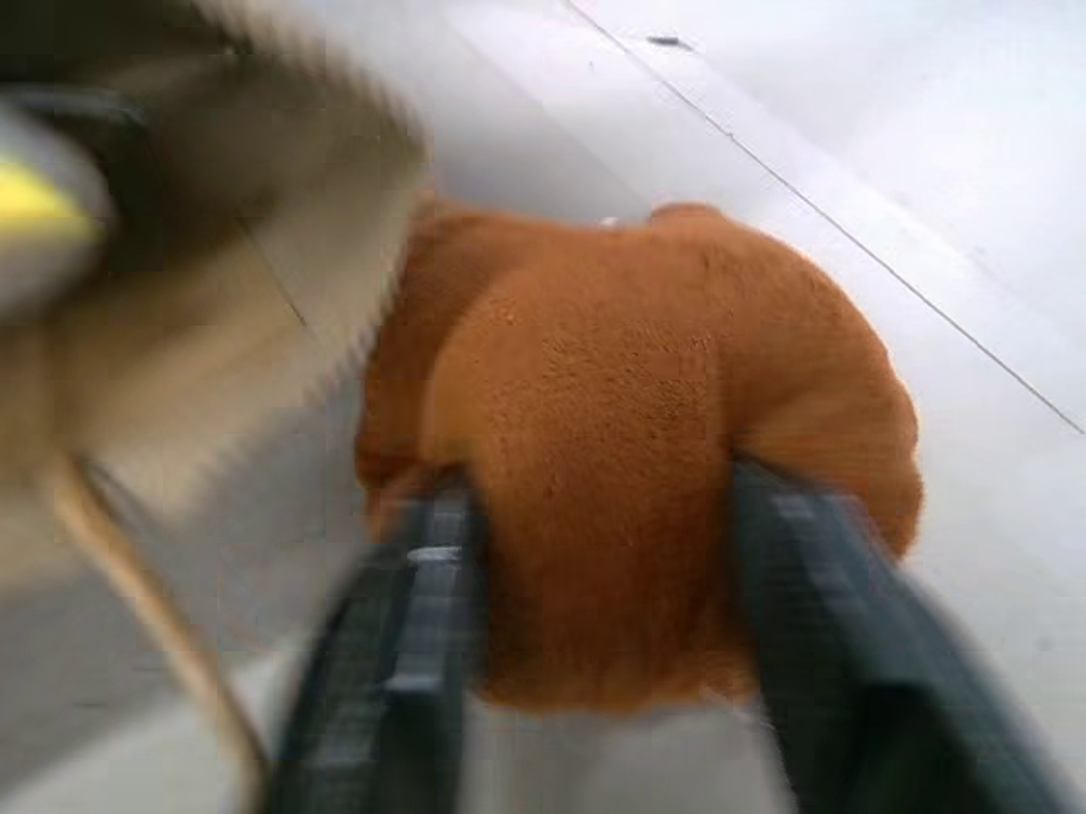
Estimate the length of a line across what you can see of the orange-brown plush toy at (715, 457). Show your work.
Real size ≈ 8.5 cm
Edges: (355, 455), (915, 459)
Size in pixels = √((915 − 355)² + (459 − 455)²) = 560 px
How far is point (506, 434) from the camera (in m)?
0.09
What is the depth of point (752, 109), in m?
0.18
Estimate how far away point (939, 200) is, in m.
0.16
